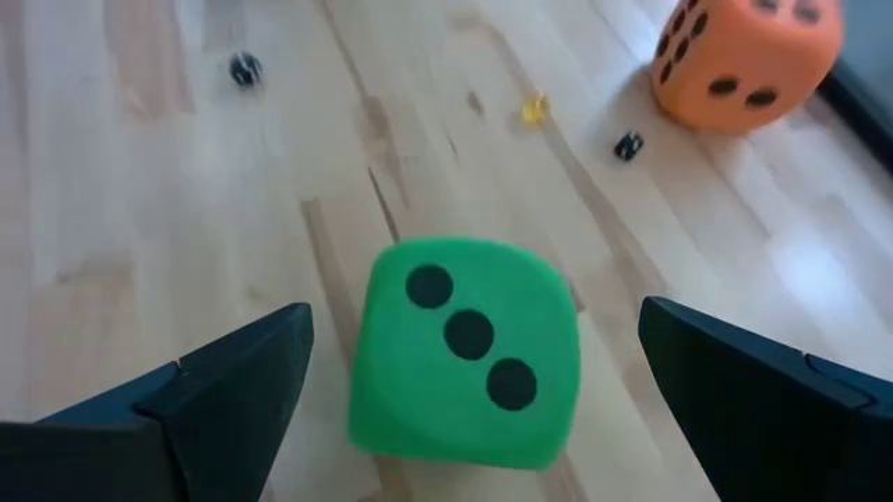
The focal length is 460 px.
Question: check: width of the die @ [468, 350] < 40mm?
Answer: No.

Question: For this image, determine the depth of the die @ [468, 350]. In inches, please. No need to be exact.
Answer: ~6in.

